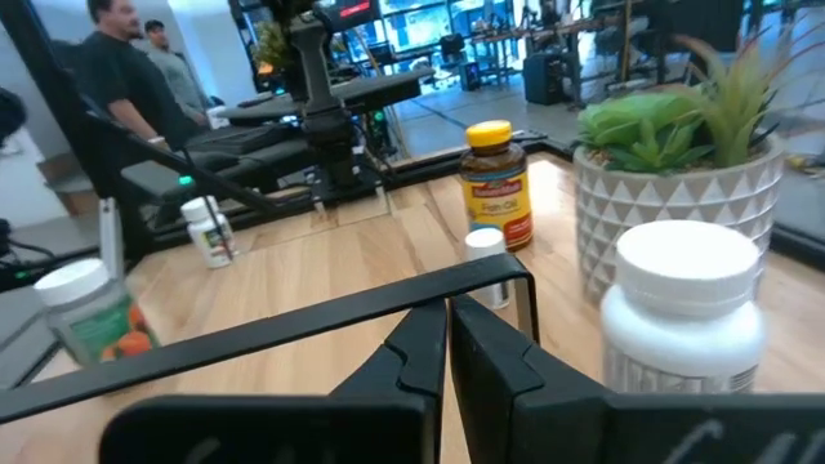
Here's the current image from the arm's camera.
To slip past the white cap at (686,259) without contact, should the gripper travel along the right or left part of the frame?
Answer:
left
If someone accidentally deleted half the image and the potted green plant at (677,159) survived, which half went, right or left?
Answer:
left
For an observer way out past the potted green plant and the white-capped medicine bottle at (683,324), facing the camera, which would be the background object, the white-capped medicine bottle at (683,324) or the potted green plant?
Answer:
the white-capped medicine bottle
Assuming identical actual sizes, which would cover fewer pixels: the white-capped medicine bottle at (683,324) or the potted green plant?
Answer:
the potted green plant
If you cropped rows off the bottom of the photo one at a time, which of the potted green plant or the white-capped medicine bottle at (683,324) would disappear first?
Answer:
the white-capped medicine bottle
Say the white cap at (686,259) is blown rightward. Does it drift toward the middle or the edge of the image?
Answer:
the edge
